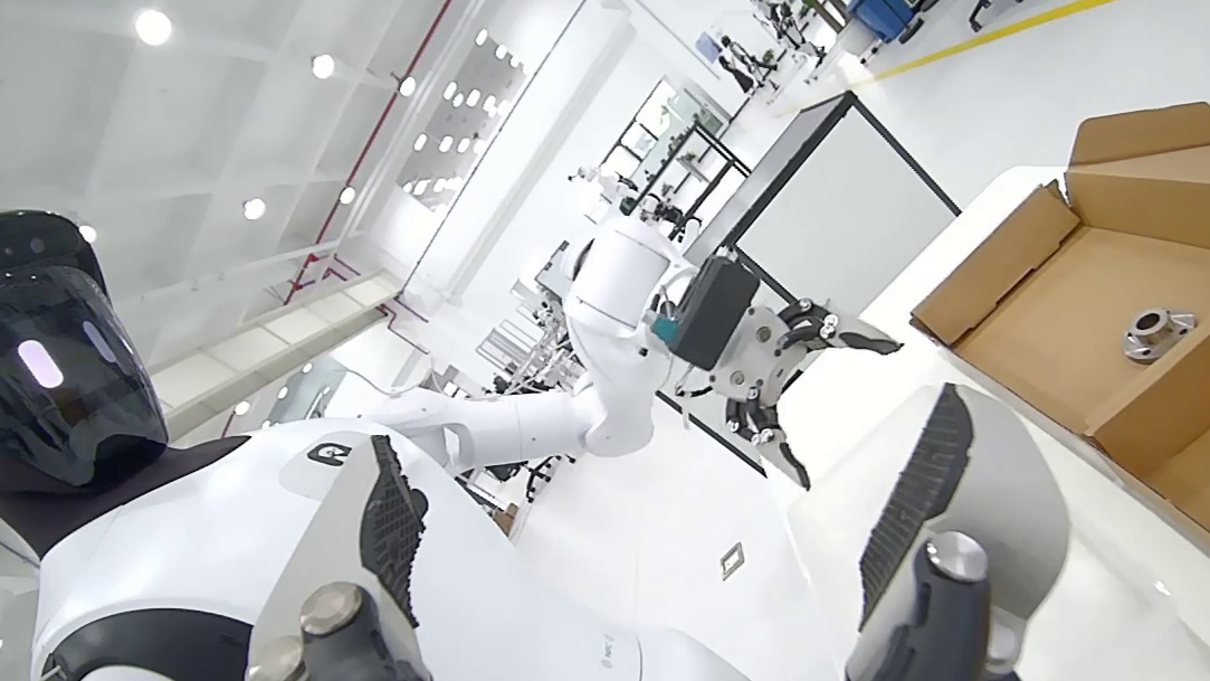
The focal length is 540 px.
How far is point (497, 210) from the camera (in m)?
5.849
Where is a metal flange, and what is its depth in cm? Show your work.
Position in the image: (1158, 328)
Endpoints: (1126, 357), (1179, 310)
Apparent size = sqrt((1179 - 1126)^2 + (357 - 310)^2) = 71 px
Physical size: about 5.9 cm
Depth = focal length * physical size / apparent size = 540 * 5.9 / 71 = 44.9 cm
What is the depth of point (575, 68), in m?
5.545
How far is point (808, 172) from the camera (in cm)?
103.3
